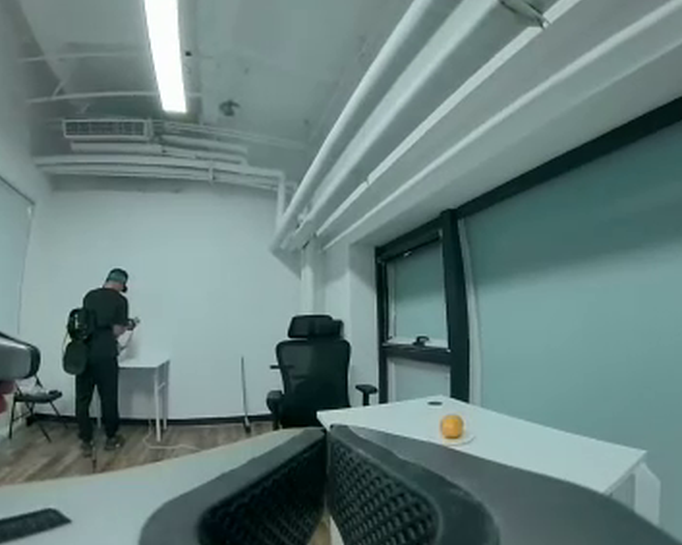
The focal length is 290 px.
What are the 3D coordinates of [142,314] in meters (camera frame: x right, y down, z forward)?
(-2.131, 0.435, 2.737)

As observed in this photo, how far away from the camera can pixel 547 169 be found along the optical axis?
1158 mm

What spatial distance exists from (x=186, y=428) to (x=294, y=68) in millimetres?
3696

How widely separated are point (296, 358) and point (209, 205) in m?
2.290

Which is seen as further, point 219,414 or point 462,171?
point 219,414

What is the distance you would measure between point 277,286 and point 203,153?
170.4 cm

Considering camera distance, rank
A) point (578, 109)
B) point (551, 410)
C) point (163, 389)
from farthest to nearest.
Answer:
point (163, 389) > point (551, 410) > point (578, 109)

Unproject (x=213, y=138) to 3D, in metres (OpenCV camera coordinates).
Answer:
(-1.420, -1.518, 2.962)

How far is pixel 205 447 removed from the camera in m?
2.209

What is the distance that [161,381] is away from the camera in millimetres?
2680

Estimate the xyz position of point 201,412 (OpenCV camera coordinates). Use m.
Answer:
(-1.507, 1.518, 2.783)

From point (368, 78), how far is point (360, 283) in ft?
5.688

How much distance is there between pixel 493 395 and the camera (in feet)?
4.772

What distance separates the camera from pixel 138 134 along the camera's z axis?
2341 millimetres

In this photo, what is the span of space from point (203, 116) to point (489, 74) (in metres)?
2.902

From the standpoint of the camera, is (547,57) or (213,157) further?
(213,157)

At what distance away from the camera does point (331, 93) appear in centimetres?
264.6

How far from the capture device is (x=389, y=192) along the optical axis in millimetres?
1964

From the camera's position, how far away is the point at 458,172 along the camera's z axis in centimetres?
132.0

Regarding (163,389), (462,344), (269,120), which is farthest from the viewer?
(269,120)

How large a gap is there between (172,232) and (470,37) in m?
3.256

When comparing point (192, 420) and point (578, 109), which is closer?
point (578, 109)

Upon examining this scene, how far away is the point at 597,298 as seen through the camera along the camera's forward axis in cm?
97.8
